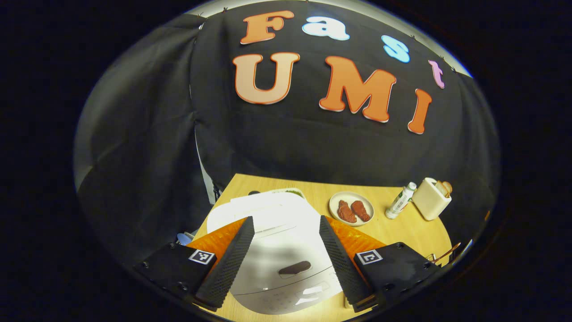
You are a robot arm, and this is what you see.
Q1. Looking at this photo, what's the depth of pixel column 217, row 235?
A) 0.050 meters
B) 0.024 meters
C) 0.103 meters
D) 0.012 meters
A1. C

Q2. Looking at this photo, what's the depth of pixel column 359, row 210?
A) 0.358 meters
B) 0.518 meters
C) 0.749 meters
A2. B

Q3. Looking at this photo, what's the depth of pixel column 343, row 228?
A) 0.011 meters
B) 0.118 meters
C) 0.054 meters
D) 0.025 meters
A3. B

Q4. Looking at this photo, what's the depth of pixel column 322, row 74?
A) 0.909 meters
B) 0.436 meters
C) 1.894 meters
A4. B

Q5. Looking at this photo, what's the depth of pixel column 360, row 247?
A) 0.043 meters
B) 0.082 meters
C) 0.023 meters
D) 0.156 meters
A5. B

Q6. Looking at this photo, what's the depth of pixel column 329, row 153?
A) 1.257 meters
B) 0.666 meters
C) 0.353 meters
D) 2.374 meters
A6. B

